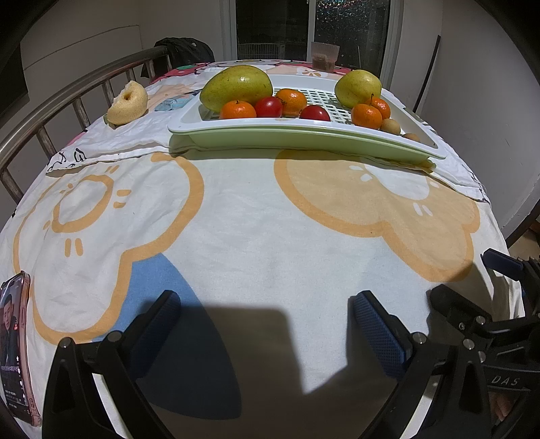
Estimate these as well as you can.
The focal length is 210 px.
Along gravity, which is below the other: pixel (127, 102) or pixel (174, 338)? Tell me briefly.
It's pixel (174, 338).

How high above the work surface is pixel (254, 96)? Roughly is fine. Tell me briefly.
It's 4 centimeters up.

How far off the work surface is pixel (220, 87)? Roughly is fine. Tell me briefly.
Its height is 6 centimeters.

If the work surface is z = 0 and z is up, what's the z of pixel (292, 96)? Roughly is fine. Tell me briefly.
Its height is 4 centimeters.

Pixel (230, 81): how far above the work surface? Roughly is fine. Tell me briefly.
It's 6 centimeters up.

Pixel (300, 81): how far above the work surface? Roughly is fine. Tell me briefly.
It's 3 centimeters up.

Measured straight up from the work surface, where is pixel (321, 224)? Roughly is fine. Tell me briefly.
It's 0 centimeters up.

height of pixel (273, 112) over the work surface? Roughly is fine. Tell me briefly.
Its height is 3 centimeters.

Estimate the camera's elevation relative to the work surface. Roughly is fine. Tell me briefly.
It's 11 centimeters up.

